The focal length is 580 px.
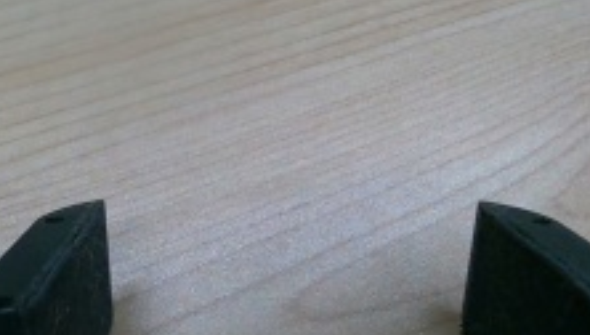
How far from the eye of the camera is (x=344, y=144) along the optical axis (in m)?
0.177

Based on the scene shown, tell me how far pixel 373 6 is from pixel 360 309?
0.103 meters

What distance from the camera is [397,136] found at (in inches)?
7.11

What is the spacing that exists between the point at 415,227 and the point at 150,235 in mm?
75

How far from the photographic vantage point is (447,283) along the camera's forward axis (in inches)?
6.24

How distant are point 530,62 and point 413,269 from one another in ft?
0.275

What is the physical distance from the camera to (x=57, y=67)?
171 millimetres

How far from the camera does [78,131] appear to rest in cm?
16.4

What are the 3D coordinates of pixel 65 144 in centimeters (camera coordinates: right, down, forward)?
(-6.7, -0.7, 16.2)

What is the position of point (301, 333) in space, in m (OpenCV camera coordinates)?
(0.001, 0.043, 0.146)

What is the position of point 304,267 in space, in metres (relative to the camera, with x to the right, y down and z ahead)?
(0.002, 0.027, 0.154)

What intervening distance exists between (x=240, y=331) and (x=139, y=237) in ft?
0.122

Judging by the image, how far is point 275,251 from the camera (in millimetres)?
155

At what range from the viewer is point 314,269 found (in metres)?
0.154

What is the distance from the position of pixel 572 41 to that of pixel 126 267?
0.160 metres

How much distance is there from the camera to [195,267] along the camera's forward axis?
15.0 centimetres

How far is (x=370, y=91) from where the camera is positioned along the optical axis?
18.6cm

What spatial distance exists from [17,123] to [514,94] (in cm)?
15.2
